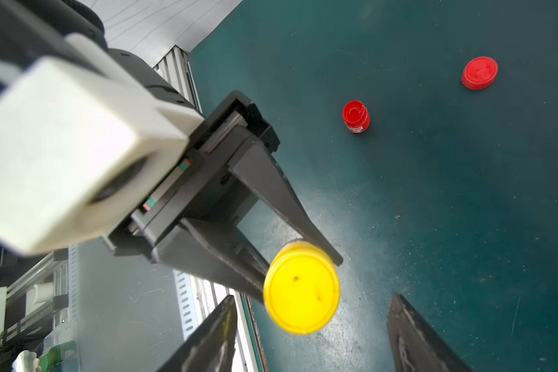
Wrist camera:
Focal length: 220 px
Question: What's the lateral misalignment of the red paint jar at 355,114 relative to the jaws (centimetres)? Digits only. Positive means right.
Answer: 6.3

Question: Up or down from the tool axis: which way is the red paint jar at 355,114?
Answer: up

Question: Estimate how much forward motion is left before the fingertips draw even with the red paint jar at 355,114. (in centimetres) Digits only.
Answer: 24.4

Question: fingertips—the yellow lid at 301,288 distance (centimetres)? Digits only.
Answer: 1.2

